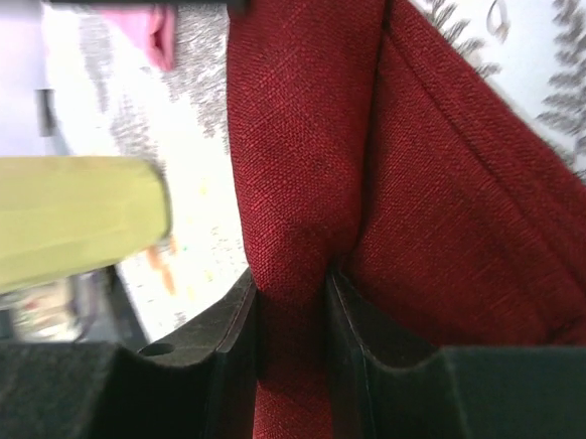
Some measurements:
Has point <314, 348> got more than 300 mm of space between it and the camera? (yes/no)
No

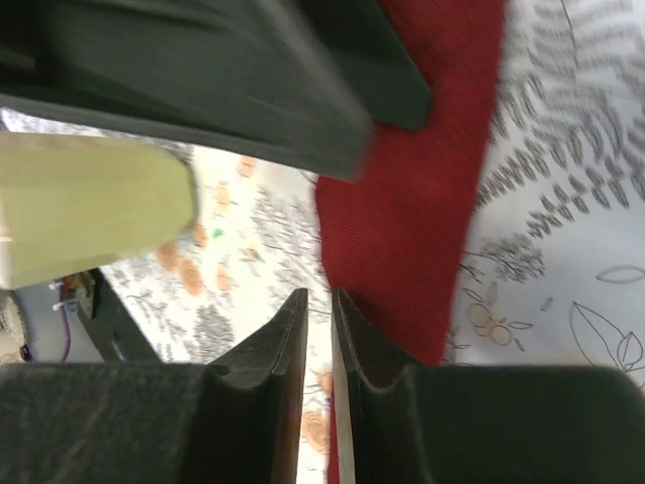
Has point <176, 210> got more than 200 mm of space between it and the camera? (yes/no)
Yes

